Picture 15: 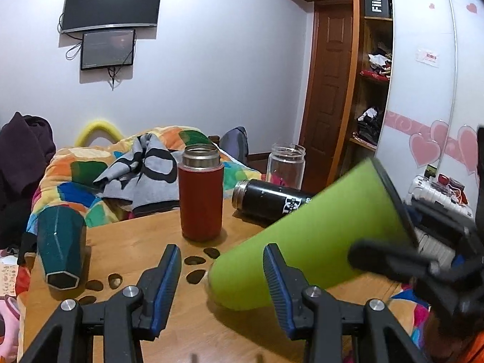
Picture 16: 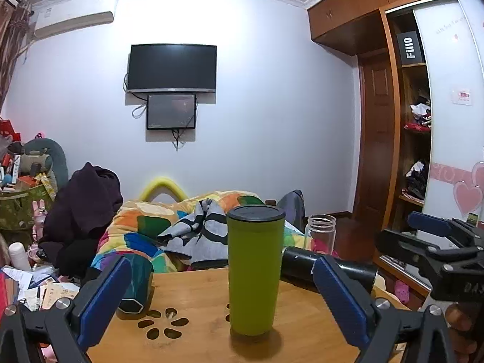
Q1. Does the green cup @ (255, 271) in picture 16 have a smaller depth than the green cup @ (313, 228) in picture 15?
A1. No

